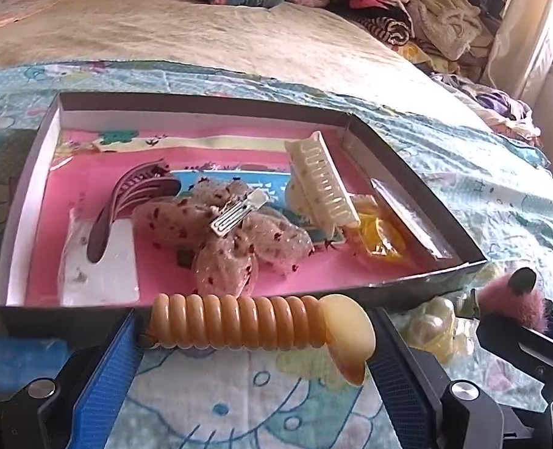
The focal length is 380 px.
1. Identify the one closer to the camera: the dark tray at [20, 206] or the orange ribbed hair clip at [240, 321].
orange ribbed hair clip
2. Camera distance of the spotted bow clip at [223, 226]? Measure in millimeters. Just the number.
212
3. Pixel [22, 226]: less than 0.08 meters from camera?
no
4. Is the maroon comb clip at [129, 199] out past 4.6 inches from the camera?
yes
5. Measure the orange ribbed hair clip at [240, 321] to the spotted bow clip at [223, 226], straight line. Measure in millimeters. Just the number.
112
